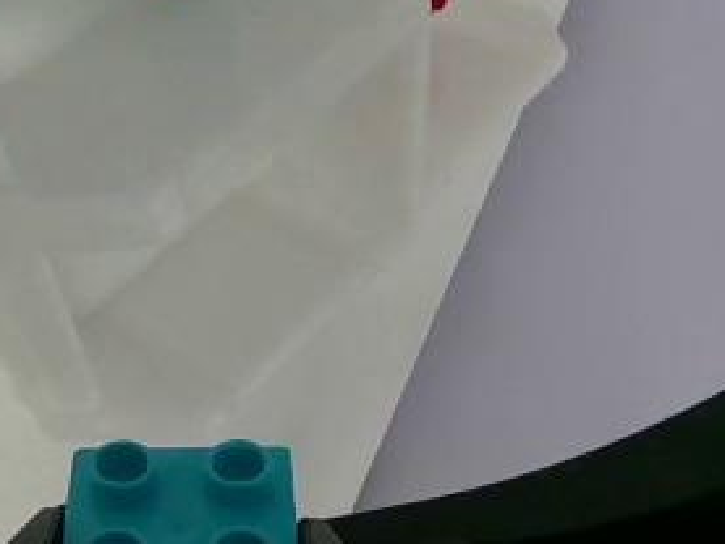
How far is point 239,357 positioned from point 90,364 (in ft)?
0.205

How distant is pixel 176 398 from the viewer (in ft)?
1.317

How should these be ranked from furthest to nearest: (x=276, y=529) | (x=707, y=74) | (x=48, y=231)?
(x=707, y=74) > (x=48, y=231) > (x=276, y=529)

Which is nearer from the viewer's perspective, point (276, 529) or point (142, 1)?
point (276, 529)

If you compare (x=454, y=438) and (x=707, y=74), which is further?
(x=454, y=438)

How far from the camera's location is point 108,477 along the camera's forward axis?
0.136 metres

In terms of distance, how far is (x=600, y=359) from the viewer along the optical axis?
2.533 feet

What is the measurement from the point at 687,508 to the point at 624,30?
0.626 metres

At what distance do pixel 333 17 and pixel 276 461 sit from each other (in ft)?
0.790

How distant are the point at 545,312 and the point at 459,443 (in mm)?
129

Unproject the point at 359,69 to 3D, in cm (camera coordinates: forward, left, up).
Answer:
(36.5, 0.2, 6.8)

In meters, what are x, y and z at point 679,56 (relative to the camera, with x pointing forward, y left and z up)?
(0.728, -0.205, 0.139)

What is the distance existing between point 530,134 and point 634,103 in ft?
0.245

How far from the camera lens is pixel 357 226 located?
0.456m

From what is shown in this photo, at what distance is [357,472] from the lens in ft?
2.652

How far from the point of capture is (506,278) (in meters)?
0.800

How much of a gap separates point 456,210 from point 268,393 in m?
0.207

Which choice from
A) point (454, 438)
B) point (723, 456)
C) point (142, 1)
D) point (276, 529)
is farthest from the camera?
point (454, 438)

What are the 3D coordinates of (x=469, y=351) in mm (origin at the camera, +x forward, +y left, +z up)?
(821, -82, -64)

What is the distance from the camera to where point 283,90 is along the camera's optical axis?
1.100 ft

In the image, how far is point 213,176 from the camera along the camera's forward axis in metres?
0.324

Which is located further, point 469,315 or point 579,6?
point 469,315

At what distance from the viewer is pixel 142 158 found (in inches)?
12.36
